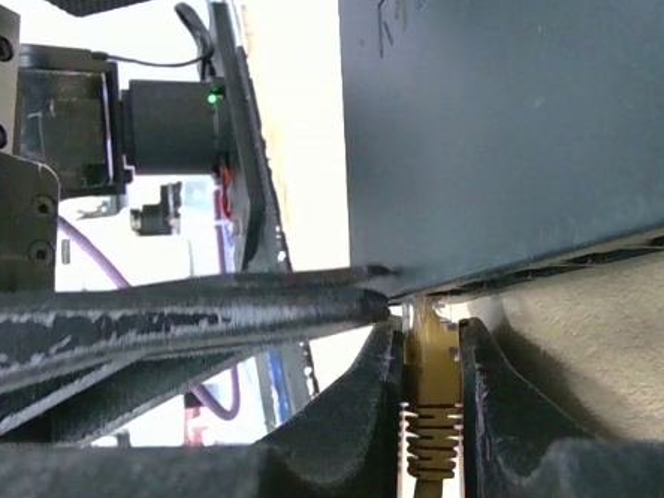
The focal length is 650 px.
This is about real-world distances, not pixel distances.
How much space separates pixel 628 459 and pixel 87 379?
0.331ft

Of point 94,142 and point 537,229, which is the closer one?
point 537,229

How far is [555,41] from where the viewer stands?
70 millimetres

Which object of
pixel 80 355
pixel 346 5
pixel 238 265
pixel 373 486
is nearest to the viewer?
pixel 373 486

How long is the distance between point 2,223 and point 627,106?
0.126m

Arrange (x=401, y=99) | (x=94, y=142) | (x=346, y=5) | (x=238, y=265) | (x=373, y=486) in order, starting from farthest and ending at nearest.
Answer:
(x=238, y=265)
(x=94, y=142)
(x=346, y=5)
(x=401, y=99)
(x=373, y=486)

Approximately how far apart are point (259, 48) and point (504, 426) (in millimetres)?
349

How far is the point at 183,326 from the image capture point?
0.095m

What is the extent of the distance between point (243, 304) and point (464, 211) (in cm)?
3.5

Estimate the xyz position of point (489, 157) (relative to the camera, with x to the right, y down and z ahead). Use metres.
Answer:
(0.021, -0.012, 0.086)

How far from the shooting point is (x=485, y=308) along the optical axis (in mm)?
145

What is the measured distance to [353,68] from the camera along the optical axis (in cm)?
13.7

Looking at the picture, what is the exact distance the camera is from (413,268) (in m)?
0.113

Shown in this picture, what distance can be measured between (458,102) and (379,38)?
3.6 cm

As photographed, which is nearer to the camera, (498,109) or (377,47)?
(498,109)

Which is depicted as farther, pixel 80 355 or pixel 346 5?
pixel 346 5

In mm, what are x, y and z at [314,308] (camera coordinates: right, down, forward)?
(-2, 9, 101)

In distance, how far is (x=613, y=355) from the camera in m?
0.103

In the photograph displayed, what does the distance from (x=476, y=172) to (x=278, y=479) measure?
0.061 m

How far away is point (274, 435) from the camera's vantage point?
0.083 m

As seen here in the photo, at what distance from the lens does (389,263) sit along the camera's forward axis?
123mm

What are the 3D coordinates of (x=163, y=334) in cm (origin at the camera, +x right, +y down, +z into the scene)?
(-2.3, 1.2, 9.5)

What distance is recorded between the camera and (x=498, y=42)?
0.082 metres
